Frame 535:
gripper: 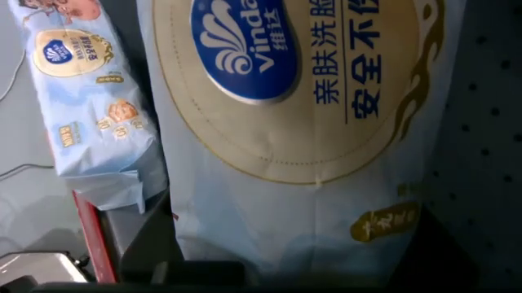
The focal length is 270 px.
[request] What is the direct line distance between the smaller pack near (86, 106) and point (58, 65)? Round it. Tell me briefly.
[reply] I'd say 5 centimeters.
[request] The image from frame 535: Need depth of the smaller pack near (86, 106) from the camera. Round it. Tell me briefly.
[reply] Its depth is about 21 centimeters.
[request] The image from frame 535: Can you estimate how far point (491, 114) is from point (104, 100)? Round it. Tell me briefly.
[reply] Roughly 32 centimeters.
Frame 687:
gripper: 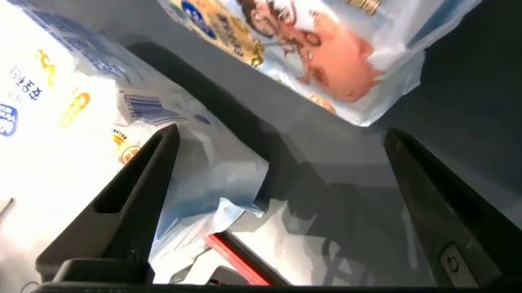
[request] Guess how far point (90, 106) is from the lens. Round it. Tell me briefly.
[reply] Approximately 13 centimeters.
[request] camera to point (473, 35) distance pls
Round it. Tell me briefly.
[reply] Around 18 centimeters.
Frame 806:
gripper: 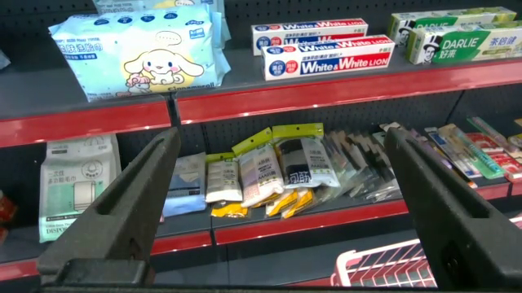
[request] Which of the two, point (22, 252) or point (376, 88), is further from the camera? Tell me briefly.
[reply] Probably point (22, 252).
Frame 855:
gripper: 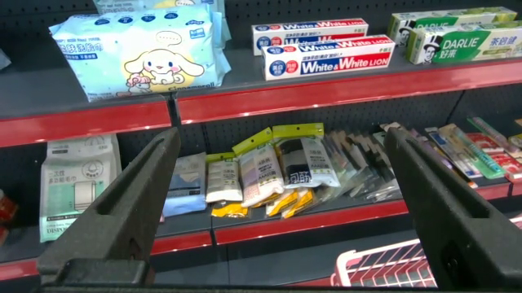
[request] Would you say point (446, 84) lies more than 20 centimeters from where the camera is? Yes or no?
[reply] Yes
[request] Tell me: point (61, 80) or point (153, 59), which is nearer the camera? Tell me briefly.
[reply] Point (153, 59) is in front.
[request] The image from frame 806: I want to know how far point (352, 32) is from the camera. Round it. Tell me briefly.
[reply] That's 48 centimeters.
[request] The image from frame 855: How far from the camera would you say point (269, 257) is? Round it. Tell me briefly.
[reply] About 97 centimeters from the camera.
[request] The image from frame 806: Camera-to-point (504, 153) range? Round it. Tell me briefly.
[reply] Around 84 centimeters.
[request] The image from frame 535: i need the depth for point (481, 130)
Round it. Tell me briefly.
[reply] Estimated at 24 centimeters.
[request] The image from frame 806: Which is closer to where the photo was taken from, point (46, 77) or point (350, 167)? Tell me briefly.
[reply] Point (46, 77) is nearer.
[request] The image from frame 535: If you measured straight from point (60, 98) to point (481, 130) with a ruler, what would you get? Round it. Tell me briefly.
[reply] 35 centimeters
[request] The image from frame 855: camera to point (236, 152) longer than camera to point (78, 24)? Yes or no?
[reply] Yes
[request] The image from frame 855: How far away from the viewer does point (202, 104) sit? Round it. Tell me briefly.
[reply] I'd say 41 centimeters.
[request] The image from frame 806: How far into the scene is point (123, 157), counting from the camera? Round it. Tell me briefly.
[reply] Its depth is about 80 centimeters.
